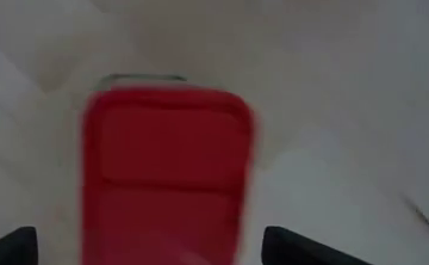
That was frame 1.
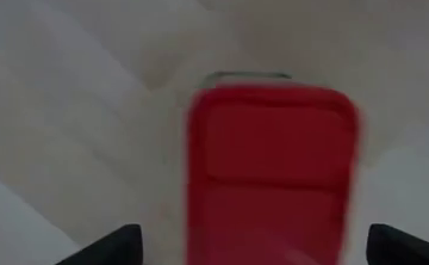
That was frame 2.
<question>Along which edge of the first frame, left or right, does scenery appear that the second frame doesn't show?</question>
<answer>Right</answer>
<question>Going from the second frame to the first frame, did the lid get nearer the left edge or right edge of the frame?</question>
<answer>Left edge</answer>
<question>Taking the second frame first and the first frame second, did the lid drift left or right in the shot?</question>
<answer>Left</answer>
